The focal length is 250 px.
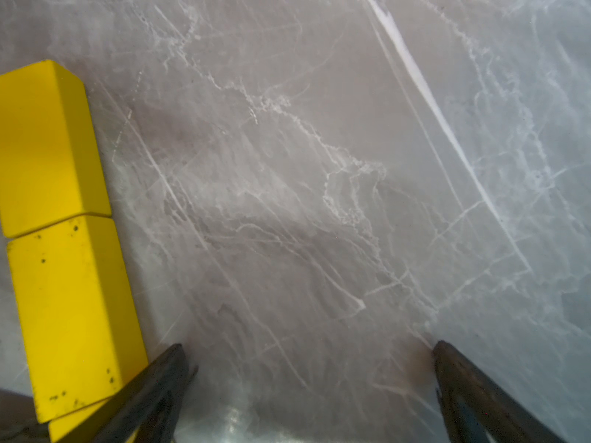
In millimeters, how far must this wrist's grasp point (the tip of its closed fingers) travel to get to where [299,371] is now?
10

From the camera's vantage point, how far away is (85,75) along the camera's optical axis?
120 mm

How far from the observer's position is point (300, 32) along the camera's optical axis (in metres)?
0.116

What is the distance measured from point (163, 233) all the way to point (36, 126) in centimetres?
6.0

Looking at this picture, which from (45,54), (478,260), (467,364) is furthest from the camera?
(45,54)

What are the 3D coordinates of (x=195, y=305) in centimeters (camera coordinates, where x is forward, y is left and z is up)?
(10.6, 4.1, -3.2)

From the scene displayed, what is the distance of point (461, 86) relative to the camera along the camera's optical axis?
0.354ft

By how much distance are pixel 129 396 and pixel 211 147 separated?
3.41 inches

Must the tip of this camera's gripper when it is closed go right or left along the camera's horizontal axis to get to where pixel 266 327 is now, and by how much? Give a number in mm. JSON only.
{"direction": "left", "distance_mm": 18}

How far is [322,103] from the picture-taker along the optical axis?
111mm

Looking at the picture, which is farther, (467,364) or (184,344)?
(184,344)

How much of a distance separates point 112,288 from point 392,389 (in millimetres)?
115

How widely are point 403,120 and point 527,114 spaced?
0.184 ft

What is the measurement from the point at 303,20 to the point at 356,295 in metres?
0.120

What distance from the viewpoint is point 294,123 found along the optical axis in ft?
0.366

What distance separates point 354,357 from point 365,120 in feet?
0.311

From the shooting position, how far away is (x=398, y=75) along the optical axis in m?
0.110

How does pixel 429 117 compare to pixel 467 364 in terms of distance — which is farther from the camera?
pixel 429 117

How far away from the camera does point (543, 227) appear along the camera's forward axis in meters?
0.099

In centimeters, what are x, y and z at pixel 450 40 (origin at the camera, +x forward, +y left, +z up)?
(11.0, -7.3, 7.9)

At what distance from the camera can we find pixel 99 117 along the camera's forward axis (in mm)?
117

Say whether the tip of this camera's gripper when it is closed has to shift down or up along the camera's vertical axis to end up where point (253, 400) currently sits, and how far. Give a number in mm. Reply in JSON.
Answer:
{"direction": "down", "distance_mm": 17}

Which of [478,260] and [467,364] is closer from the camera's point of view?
[467,364]

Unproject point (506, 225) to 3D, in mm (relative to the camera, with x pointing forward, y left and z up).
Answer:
(101, -90, -1)

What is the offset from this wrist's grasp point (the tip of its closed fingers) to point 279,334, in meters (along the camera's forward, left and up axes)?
(0.007, 0.013, 0.006)

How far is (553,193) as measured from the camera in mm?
100

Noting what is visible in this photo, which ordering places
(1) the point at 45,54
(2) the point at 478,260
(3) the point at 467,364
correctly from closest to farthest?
(3) the point at 467,364, (2) the point at 478,260, (1) the point at 45,54
